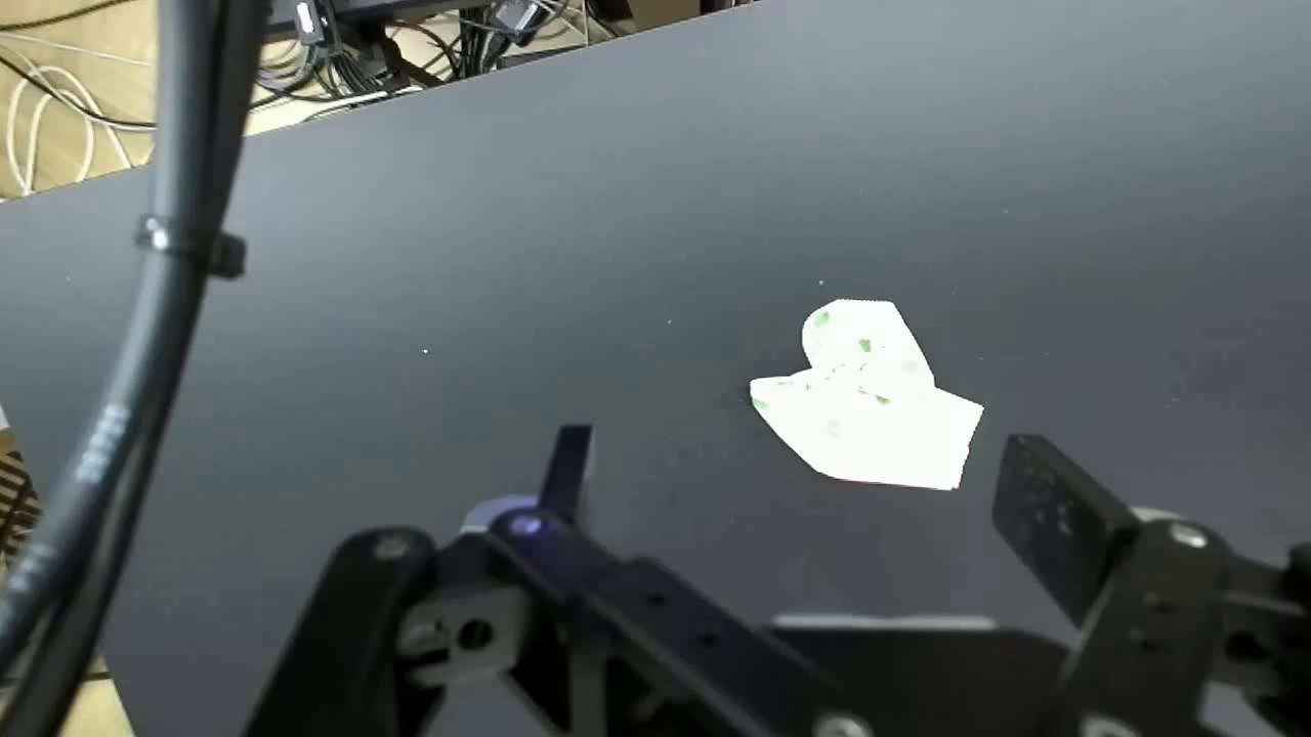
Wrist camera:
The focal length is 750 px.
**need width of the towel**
12.2cm.

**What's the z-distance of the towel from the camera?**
59.8cm.

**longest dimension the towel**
17.7cm.

